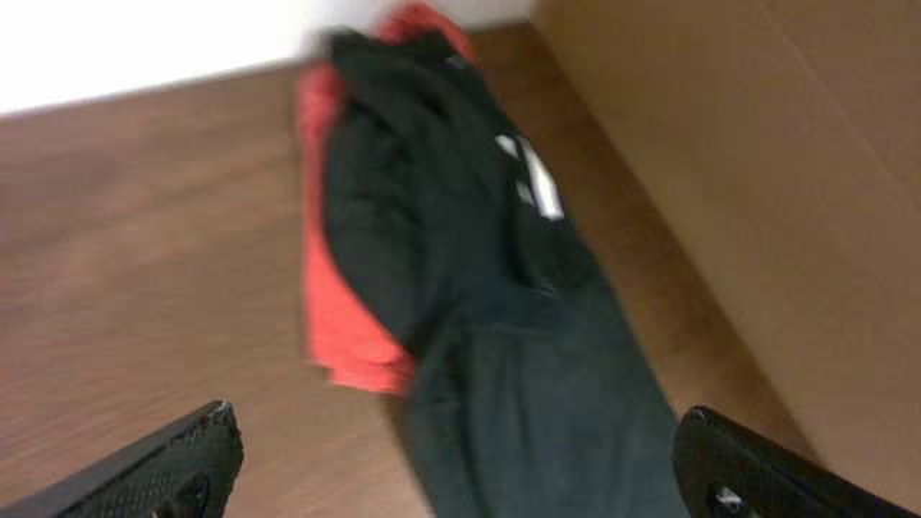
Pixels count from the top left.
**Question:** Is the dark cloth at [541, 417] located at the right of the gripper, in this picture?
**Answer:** yes

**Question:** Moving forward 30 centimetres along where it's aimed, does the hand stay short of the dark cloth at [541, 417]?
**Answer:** no

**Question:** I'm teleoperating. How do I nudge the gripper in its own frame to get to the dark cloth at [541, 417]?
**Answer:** 6.8 centimetres to the right, 20.4 centimetres down and 21.9 centimetres forward

